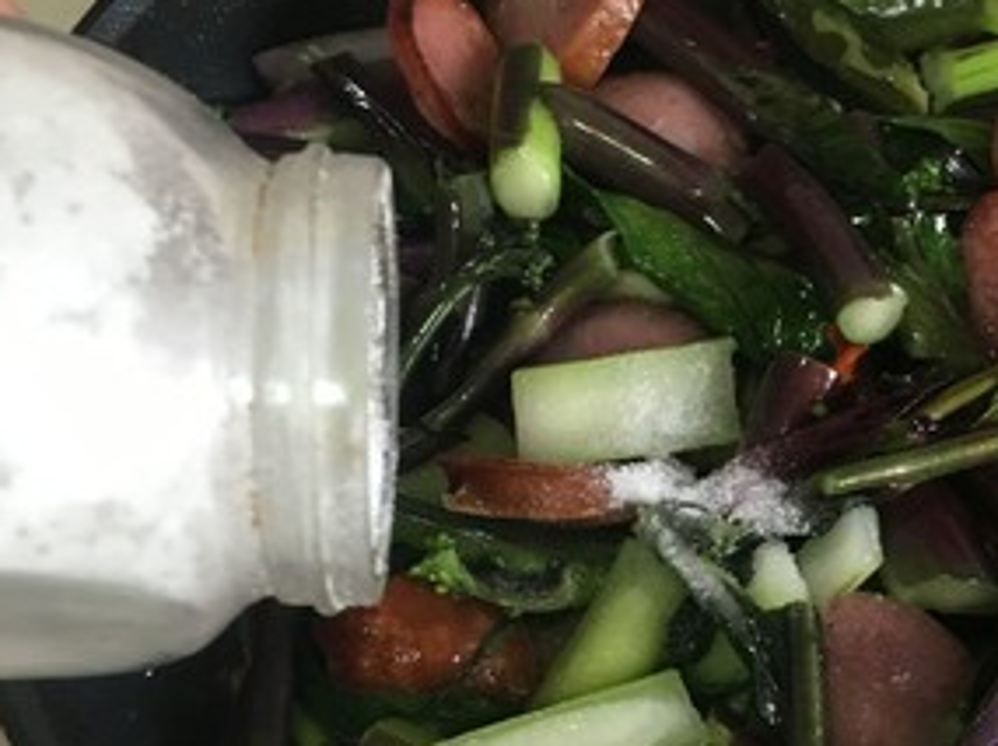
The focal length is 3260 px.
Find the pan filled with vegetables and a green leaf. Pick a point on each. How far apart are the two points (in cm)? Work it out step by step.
Pan filled with vegetables: at (863, 460), depth ≈ 56.4 cm
Green leaf: at (719, 281), depth ≈ 59.3 cm
Gap across the image ≈ 4.1 cm
Depth gap = 59.3 - 56.4 = 2.9 cm
Total distance = √(gap across the image² + depth gap²) = √(4.1² + 2.9²) = 5.0 cm
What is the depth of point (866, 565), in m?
0.57
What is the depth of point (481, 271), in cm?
58.9
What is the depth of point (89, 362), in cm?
45.1
